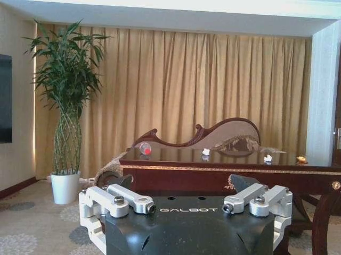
Check whether the distance from the camera to point <298, 221> exceeds 3 m. Answer yes or no.
No

How far off is the bottle at <144, 148> from point <321, 153>?
2.46 m

Which of these two is further from the camera: the bottle at <144, 148>, point <140, 113>?
That's point <140, 113>.

How far from the camera would you say point <321, 153> is?
Around 2.58 m.

If you stretched a string from point <298, 221> straight to point <128, 139>, how long would it be?
I get 2.32 m.

how far between point <165, 49> and point <140, 113>
Best guess: 1.04 m.

Tell me the distance from the viewpoint to point <69, 63>.
Somewhere near 2.31 m.

